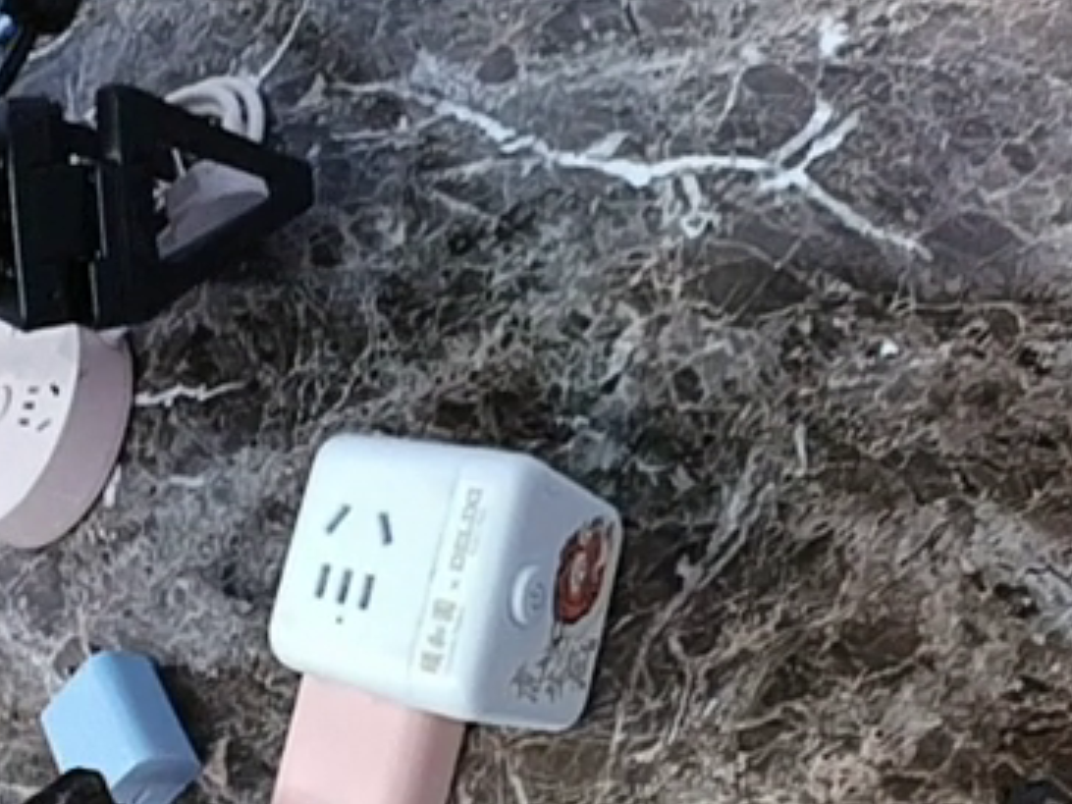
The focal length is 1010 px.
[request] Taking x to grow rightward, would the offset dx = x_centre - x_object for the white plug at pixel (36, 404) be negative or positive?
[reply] positive
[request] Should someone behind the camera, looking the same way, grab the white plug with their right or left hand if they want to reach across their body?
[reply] right
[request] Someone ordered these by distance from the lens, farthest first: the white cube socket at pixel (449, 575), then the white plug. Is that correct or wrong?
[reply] wrong
